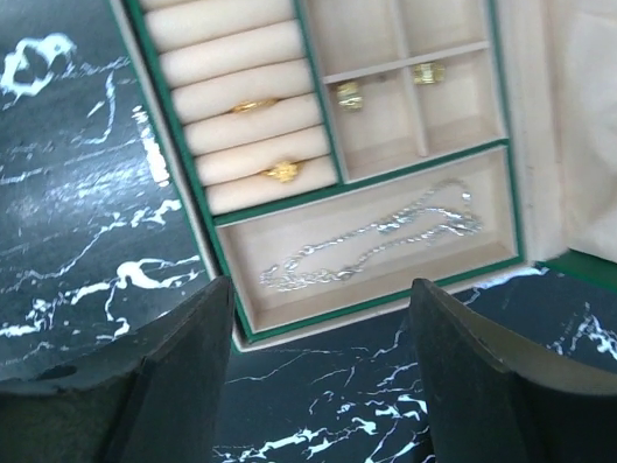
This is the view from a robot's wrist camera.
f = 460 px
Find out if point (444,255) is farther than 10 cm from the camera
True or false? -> True.
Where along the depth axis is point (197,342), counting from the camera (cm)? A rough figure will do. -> Point (197,342) sits about 11 cm away.
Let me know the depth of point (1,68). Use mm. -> Its depth is about 243 mm.
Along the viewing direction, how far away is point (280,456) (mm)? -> Looks like 339 mm.
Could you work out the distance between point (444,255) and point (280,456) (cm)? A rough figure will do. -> The distance is about 20 cm.
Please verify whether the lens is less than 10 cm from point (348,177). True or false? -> False.
